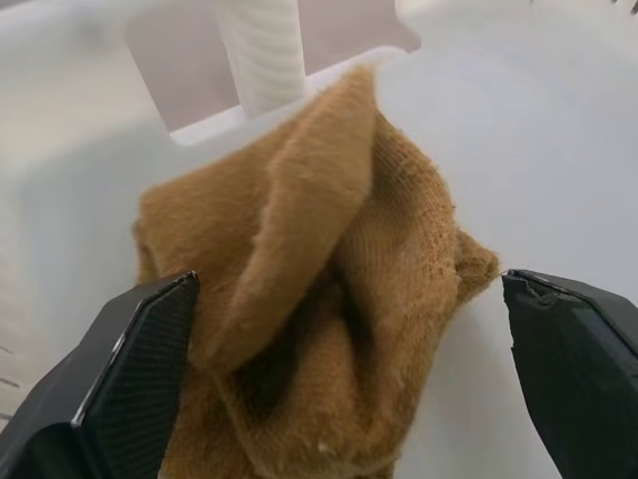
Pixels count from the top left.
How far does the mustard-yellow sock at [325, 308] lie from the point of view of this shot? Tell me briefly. 9 centimeters, roughly.
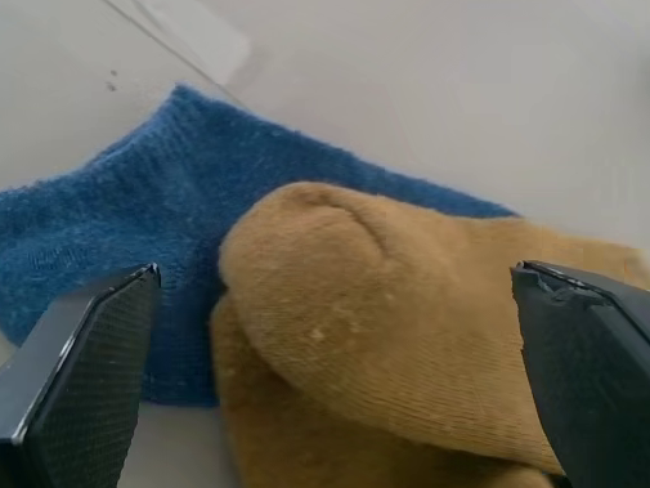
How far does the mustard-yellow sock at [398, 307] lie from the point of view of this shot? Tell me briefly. 10 centimeters, roughly.
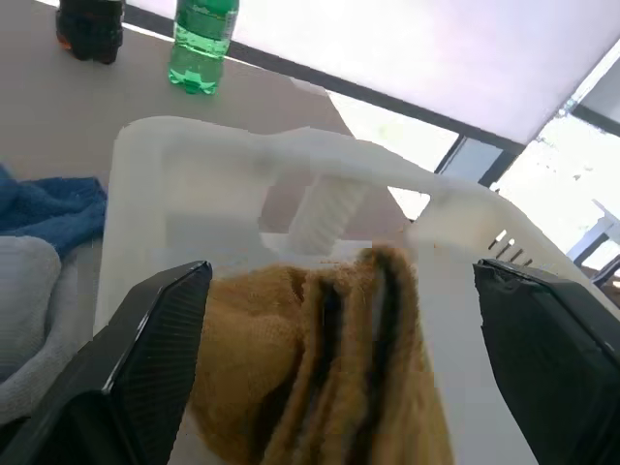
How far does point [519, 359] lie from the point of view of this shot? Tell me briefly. 8 centimeters, roughly.
